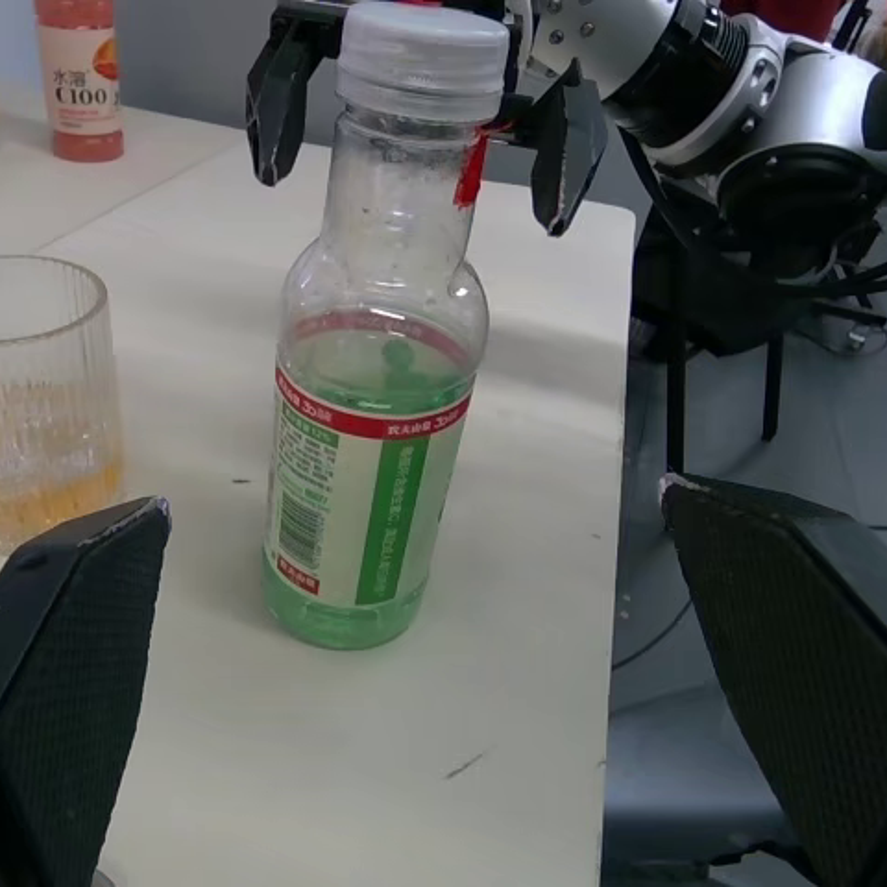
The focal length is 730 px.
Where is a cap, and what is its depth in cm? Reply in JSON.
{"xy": [425, 63], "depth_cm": 16.5}
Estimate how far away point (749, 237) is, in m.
0.324
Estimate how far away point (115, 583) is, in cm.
8.1
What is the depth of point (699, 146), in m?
0.308
